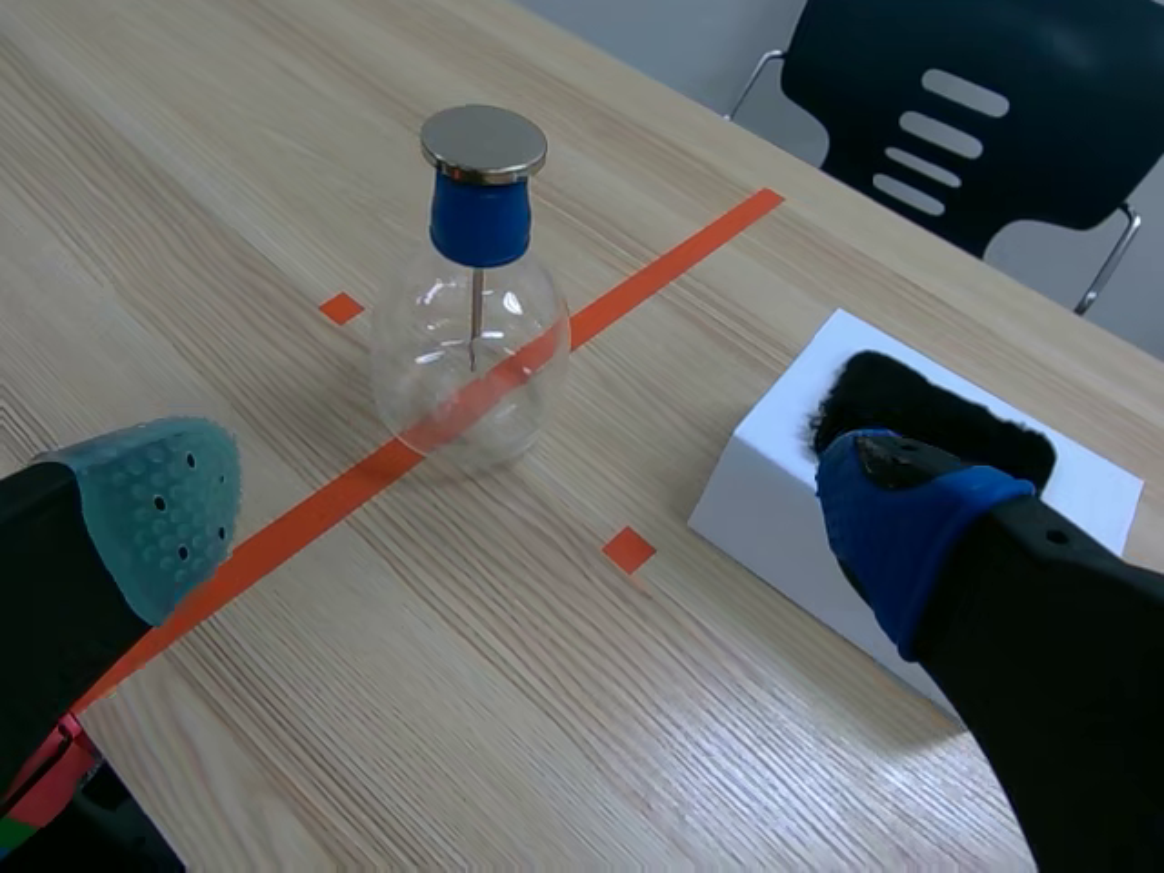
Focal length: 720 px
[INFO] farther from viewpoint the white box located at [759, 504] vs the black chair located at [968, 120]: black chair
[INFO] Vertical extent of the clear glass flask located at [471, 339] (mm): 155
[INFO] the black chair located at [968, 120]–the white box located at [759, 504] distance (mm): 837
